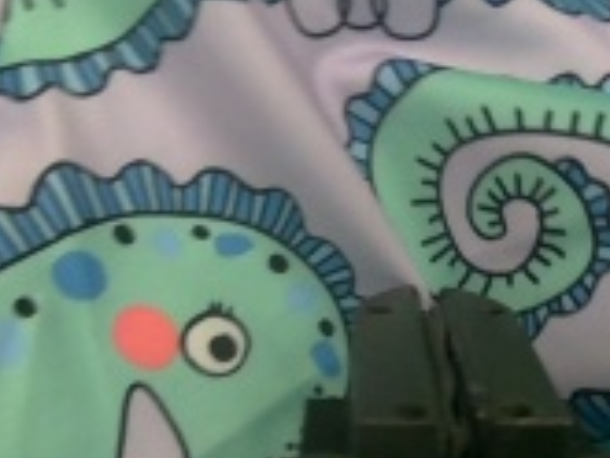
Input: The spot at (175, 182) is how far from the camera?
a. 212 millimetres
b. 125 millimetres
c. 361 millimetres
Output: b
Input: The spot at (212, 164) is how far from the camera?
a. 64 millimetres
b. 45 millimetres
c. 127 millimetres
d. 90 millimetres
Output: c
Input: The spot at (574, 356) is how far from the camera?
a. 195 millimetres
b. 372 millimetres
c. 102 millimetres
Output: c
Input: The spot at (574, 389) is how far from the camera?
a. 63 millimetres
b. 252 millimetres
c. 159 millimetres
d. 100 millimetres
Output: d
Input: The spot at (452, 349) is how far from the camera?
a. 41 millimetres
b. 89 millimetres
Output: b
